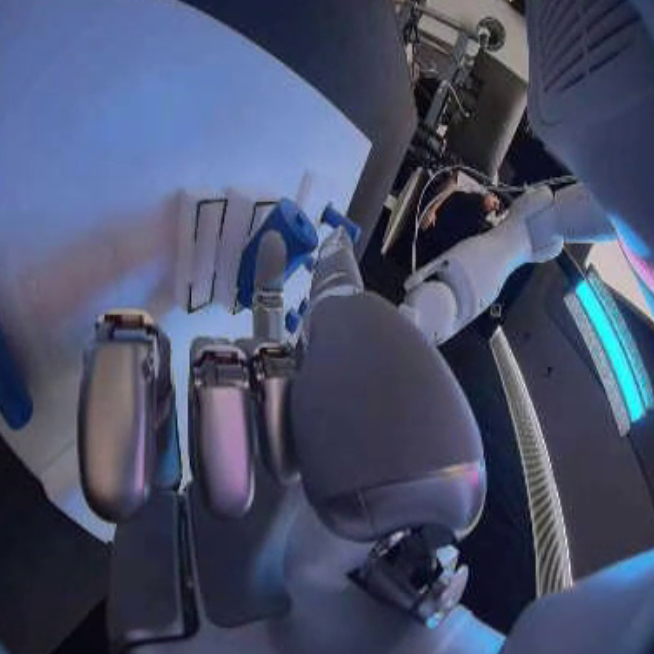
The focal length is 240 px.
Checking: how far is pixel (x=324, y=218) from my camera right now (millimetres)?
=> Pixel (x=324, y=218) sits about 233 millimetres away.
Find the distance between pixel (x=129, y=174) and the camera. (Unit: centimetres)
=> 6.1 centimetres.
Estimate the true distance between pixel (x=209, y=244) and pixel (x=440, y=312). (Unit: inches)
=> That's roughly 14.1 inches.
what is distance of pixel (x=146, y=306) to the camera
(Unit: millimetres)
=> It's about 99 millimetres away.
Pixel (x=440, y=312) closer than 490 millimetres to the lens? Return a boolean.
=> true
